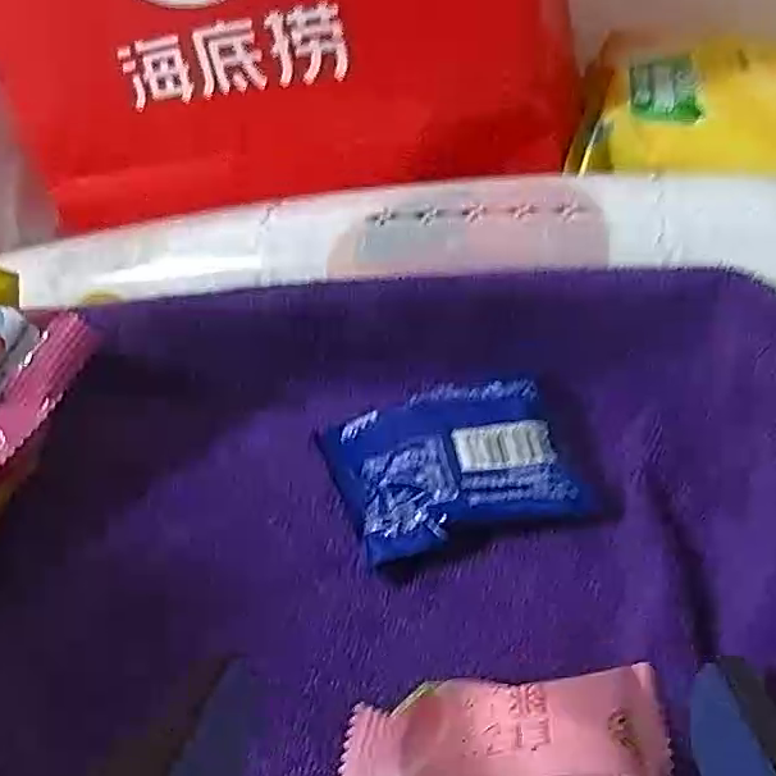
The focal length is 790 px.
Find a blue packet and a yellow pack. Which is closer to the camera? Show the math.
Blue packet: pixel (474, 453), depth ≈ 19.3 cm
Yellow pack: pixel (724, 101), depth ≈ 25.4 cm
Comparison: 19.3 < 25.4
Closer to the camera: blue packet
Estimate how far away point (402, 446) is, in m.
0.20
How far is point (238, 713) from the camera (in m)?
0.10
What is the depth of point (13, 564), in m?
0.21
